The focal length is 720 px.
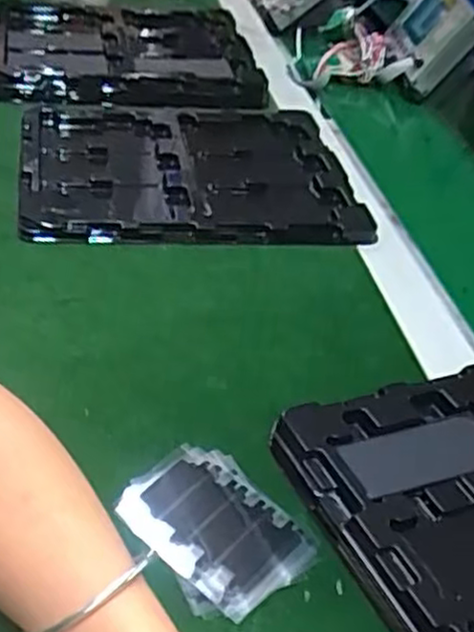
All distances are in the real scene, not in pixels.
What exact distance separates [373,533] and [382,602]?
0.032 meters

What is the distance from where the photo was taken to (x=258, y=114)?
30.41 inches

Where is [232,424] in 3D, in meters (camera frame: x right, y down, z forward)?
(-0.003, 0.063, 0.414)

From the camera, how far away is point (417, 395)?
1.406 feet

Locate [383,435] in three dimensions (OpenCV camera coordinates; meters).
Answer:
(0.080, 0.067, 0.404)

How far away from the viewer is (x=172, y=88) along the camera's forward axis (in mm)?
764

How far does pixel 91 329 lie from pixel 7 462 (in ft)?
0.590

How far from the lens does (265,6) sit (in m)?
0.989

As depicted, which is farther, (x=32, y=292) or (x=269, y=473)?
(x=32, y=292)

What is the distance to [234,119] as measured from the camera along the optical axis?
741mm

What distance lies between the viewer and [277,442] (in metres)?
0.397

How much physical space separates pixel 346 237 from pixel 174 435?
0.263 m

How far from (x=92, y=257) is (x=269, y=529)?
26.1 cm

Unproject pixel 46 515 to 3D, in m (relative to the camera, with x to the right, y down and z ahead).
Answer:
(-0.077, 0.081, 0.277)

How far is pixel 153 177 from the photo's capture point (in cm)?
65.5

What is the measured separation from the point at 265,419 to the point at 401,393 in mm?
79

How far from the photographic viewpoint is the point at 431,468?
386 millimetres

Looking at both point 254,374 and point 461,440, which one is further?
point 254,374

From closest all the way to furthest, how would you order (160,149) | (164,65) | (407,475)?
1. (407,475)
2. (160,149)
3. (164,65)

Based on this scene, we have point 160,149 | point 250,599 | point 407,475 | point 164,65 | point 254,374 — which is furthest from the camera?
point 164,65

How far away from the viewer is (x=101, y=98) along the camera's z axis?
0.749 meters

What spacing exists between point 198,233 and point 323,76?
1.269 feet
